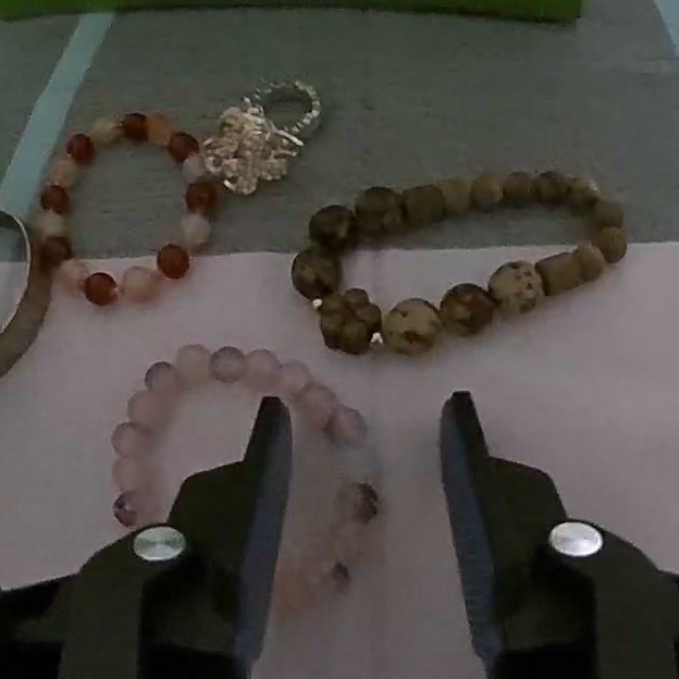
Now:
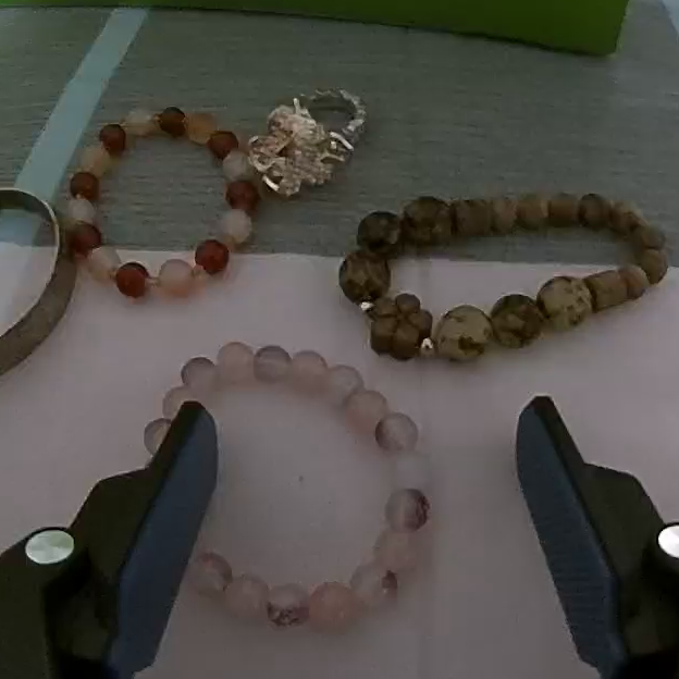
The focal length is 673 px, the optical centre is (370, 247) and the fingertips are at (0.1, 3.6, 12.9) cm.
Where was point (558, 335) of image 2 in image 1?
[511, 321]
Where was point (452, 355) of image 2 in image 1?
[400, 347]
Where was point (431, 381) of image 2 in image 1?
[383, 374]
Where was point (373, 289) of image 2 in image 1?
[324, 286]
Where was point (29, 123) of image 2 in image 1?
[5, 138]
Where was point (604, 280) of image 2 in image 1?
[556, 263]
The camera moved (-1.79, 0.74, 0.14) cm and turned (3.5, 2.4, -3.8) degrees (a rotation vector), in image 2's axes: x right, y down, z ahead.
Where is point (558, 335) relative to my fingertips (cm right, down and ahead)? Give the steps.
In image 1: (511, 321)
Lens distortion: small
Corrected for the turn = (511, 321) rotated by (-3.5, -2.4, 3.8) degrees = (476, 370)
Shift in x = 476 − 558 = -82 px
Pixels from centre = 476 − 370 = 106 px
Depth = (focal length × move right − pixels from centre × move ahead) ÷ shift = (673 × (-1.79) − 106 × 0.14) ÷ (-82) = (-1204.67 − 14.84) ÷ (-82) = -1219.51 ÷ (-82) = 14.9 cm
Right of the camera ≈ 4.3 cm
Down from the camera ≈ 2.0 cm
From the fingertips = (right, down, depth) − fingertips = (4.3, 2.0, 14.9) − (0.1, 3.6, 12.9) = (4.2, -1.6, 2.0) cm
Between the fingers? no
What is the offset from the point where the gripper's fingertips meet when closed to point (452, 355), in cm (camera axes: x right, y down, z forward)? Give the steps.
In image 1: (400, 347)
Lens distortion: small
Corrected for the turn = (400, 347) rotated by (-3.5, -2.4, 3.8) degrees = (364, 390)
Shift in x = 364 − 452 = -88 px
Pixels from centre = 364 − 370 = -6 px
Depth = (focal length × move right − pixels from centre × move ahead) ÷ shift = (673 × (-1.79) − (-6) × 0.14) ÷ (-88) = (-1204.67 − (-0.84)) ÷ (-88) = -1203.83 ÷ (-88) = 13.7 cm
Right of the camera = (x − centre x) × depth ÷ focal length = (452 − 370) × 13.7 ÷ 673 = 1.7 cm
Down from the camera = (y − centre y) × depth ÷ focal length = (355 − 247) × 13.7 ÷ 673 = 2.2 cm
From the fingertips = (right, down, depth) − fingertips = (1.7, 2.2, 13.7) − (0.1, 3.6, 12.9) = (1.6, -1.4, 0.8) cm
Between the fingers? maybe
